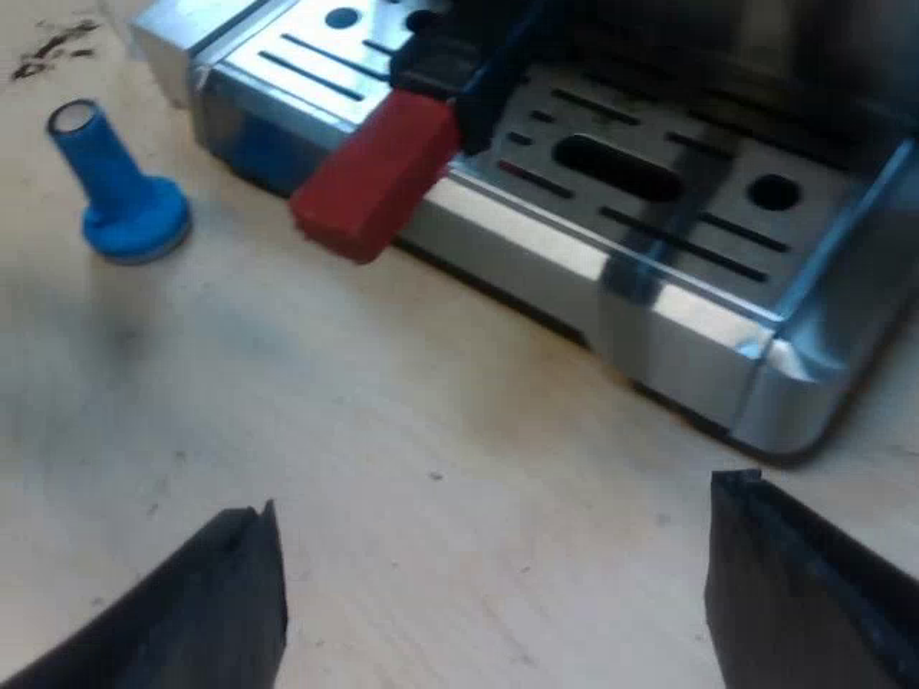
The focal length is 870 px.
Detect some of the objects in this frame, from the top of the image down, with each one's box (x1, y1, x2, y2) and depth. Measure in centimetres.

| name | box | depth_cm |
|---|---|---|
| silver espresso machine | [132, 0, 919, 458] | 32.6 |
| blue coffee tamper | [47, 99, 191, 264] | 41.3 |

